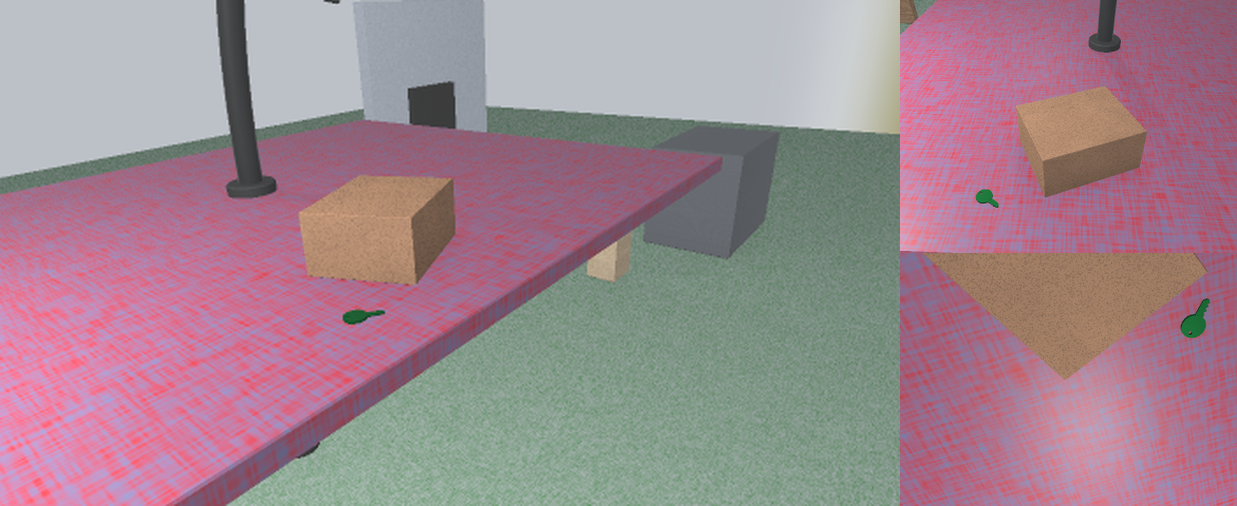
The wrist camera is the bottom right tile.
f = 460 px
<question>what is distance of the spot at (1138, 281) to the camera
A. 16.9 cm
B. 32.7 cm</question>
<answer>B. 32.7 cm</answer>
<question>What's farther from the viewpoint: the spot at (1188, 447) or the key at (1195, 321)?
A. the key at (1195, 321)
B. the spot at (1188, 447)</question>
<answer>B. the spot at (1188, 447)</answer>
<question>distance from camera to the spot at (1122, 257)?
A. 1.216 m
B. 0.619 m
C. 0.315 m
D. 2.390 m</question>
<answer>C. 0.315 m</answer>
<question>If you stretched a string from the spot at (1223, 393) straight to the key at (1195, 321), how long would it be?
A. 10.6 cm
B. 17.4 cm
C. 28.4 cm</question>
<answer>A. 10.6 cm</answer>
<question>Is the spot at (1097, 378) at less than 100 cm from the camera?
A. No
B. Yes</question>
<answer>B. Yes</answer>
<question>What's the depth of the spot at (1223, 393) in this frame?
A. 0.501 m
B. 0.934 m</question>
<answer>A. 0.501 m</answer>
